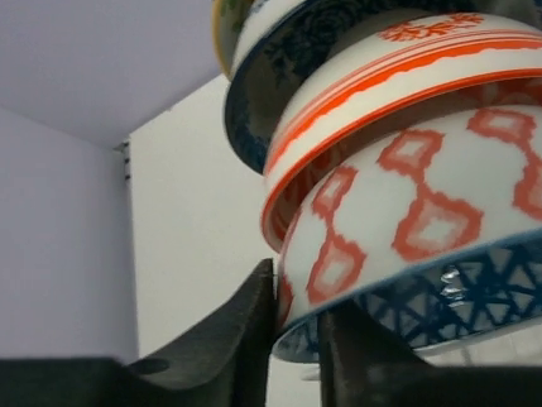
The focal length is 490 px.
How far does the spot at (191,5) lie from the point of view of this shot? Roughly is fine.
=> Roughly 59 cm
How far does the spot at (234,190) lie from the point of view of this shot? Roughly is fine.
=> Roughly 61 cm
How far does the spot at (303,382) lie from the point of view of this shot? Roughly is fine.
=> Roughly 48 cm
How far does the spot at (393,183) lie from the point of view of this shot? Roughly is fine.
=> Roughly 10 cm
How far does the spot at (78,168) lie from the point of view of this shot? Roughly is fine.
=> Roughly 76 cm
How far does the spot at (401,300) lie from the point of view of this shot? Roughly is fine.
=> Roughly 18 cm
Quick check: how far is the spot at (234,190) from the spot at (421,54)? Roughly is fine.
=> Roughly 50 cm
